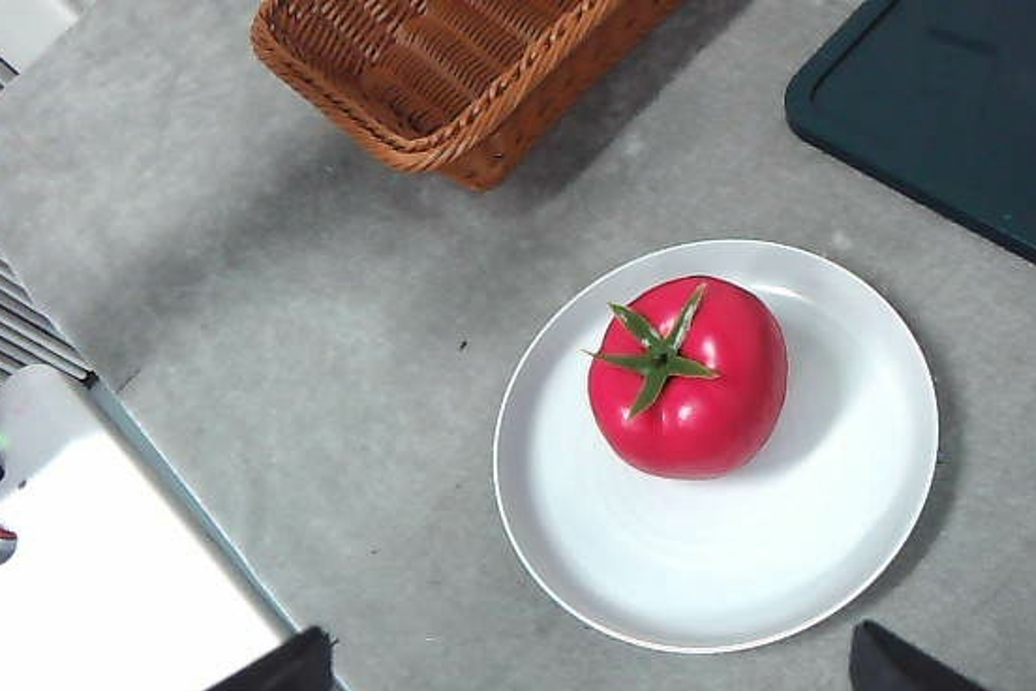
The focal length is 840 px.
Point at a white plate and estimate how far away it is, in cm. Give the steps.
Pixel: (732, 562)
Opposite edges: (494, 446), (935, 446)
Apparent size = 935 - 494 = 441 px
True size ~ 18.4 cm
Distance = focal length * true size / apparent size = 840 * 18.4 / 441 = 35.0 cm
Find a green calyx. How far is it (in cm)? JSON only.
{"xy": [661, 361], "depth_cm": 31.4}
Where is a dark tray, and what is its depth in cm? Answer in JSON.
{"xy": [1020, 117], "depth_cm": 38.0}
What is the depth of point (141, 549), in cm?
44.1
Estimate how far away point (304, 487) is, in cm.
42.7
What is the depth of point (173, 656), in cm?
41.0
